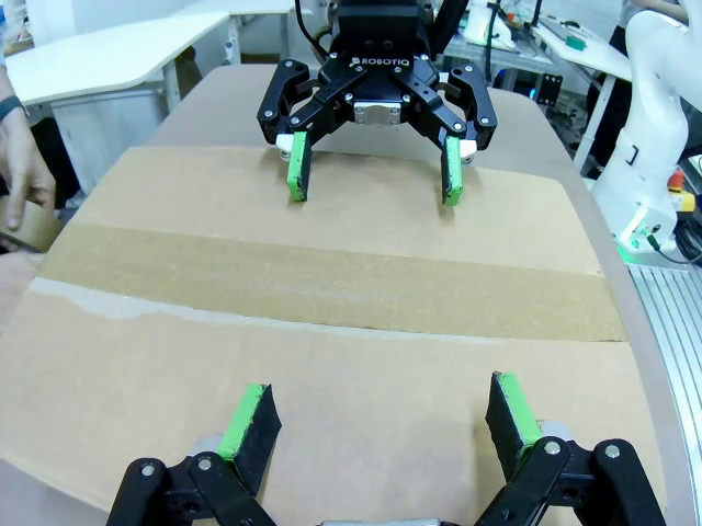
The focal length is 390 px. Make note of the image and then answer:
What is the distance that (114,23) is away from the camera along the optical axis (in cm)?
113.1

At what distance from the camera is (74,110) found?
1266mm

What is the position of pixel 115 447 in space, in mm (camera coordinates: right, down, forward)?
(-106, 72, 139)

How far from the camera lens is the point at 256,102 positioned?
0.536 m

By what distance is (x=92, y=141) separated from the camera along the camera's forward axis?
1419 mm

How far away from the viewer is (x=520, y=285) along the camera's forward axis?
0.207 m

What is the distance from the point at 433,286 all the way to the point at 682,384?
0.483 m

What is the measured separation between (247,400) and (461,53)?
148.7 cm

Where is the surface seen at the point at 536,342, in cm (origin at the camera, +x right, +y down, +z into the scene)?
(8.9, 3.0, 18.3)

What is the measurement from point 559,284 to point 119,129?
1.744 metres

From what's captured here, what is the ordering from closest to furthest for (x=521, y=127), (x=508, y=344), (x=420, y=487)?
(x=420, y=487)
(x=508, y=344)
(x=521, y=127)

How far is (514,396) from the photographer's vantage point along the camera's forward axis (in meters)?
0.123

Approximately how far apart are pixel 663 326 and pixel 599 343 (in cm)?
44.8

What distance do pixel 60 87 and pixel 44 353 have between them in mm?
842

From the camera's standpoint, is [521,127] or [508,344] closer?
[508,344]

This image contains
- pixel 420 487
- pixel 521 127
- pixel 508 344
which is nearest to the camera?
pixel 420 487

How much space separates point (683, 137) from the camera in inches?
17.64

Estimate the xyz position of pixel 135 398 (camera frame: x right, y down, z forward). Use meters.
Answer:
(-0.102, 0.053, 0.156)

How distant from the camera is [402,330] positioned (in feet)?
0.617

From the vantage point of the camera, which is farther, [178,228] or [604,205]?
[604,205]

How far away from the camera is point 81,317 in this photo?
17.7cm

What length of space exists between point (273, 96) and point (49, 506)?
31.8 cm
